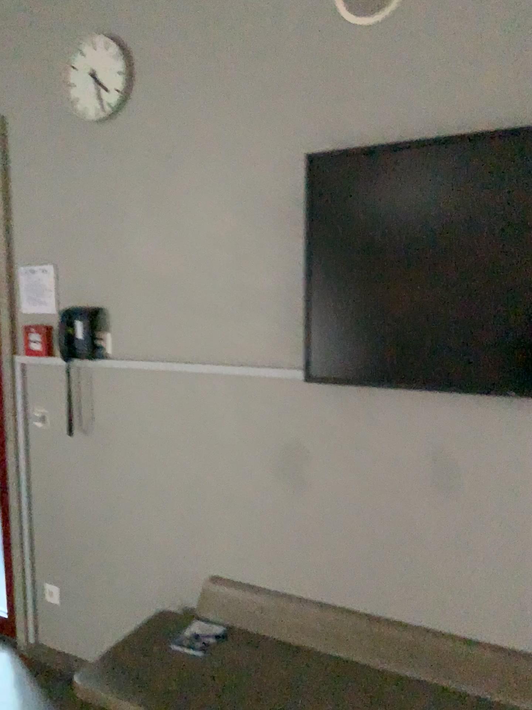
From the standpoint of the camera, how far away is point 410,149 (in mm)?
1741

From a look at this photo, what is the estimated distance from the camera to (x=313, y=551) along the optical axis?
2.07 m

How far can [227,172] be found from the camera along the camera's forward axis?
6.91ft

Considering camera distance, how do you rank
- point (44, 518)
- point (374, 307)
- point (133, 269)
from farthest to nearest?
point (44, 518) → point (133, 269) → point (374, 307)

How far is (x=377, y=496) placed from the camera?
194 cm

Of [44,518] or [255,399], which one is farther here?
[44,518]

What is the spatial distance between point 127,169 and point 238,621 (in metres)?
1.77

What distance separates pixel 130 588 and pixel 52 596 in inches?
19.5

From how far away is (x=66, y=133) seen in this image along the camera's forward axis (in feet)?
8.05

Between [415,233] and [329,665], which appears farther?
[329,665]

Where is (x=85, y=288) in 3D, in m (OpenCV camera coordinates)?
(-0.75, -0.25, 2.47)

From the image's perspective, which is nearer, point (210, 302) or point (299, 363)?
point (299, 363)

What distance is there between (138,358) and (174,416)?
0.92 feet

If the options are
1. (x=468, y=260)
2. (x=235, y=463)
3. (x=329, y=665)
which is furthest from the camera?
(x=235, y=463)

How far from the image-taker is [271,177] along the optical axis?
6.66 ft

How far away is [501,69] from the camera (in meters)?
1.66

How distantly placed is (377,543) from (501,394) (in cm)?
66

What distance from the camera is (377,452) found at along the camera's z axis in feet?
6.34

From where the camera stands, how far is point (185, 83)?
2.16m

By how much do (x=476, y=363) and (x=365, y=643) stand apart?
101 cm

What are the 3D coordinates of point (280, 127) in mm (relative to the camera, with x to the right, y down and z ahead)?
(51, -742, 1997)

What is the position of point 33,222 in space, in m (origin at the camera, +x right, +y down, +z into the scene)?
(-1.01, -0.55, 2.59)

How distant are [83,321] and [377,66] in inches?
56.6
